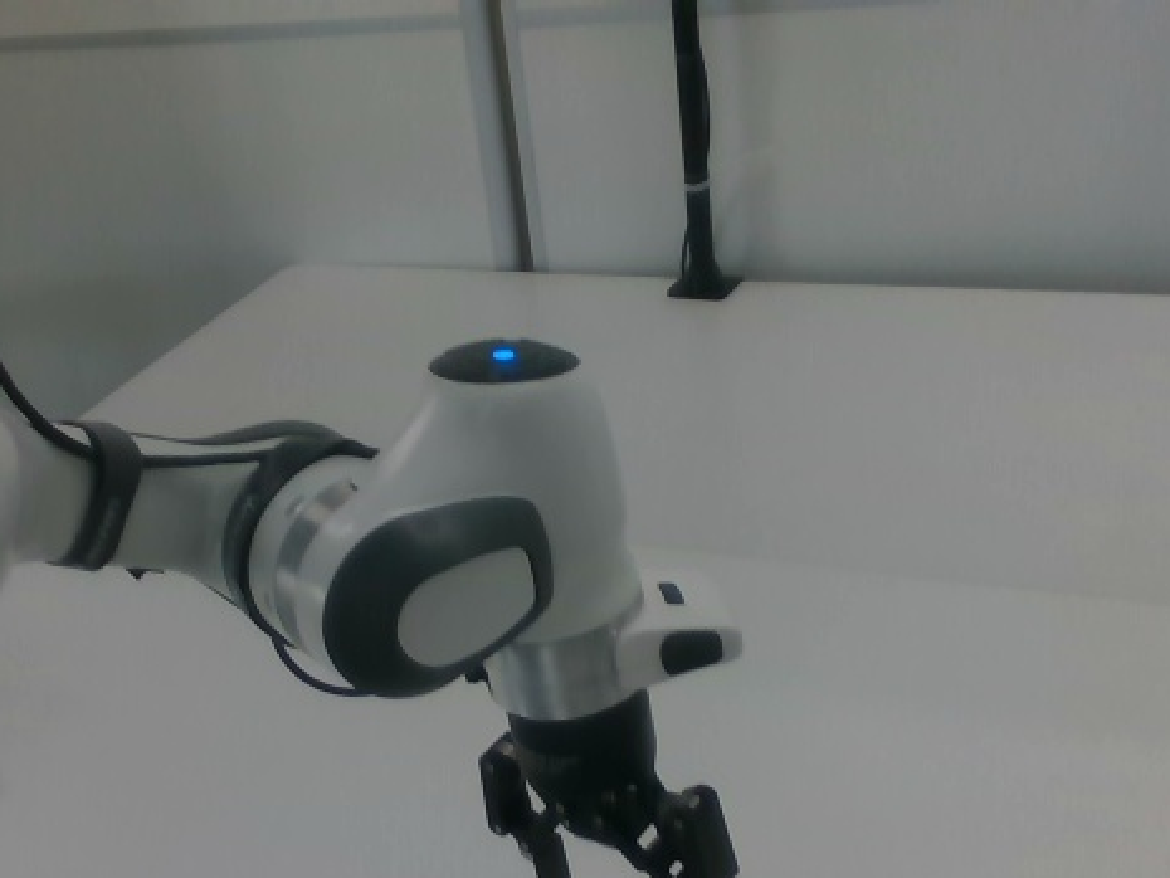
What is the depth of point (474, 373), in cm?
67.0
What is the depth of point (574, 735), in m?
0.760
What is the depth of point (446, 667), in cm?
66.6
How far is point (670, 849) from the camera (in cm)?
81.4
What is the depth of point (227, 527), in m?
0.713
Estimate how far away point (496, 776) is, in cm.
85.1
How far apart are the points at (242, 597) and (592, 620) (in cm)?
16.5
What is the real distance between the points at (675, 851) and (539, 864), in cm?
9.0
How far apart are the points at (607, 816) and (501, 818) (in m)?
0.088
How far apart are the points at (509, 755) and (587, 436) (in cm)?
22.9
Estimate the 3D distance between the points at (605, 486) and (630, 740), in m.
0.144
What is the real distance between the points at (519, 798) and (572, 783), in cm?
11.3
